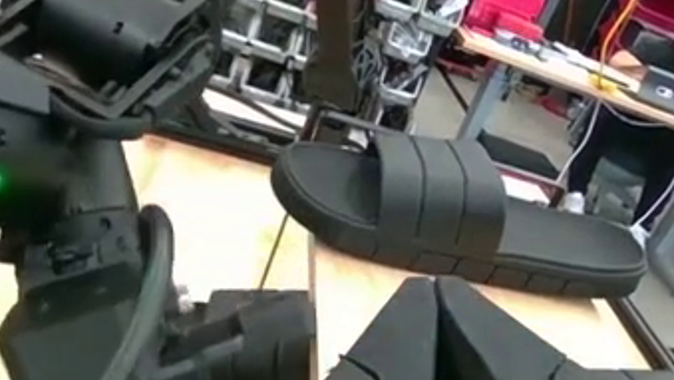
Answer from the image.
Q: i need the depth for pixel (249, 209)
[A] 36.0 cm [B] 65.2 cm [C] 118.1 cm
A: [B] 65.2 cm
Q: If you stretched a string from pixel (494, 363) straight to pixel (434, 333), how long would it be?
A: 1.1 cm.
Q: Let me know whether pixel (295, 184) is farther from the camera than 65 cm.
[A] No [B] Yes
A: [A] No
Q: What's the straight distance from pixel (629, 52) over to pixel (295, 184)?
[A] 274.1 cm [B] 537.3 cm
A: [A] 274.1 cm
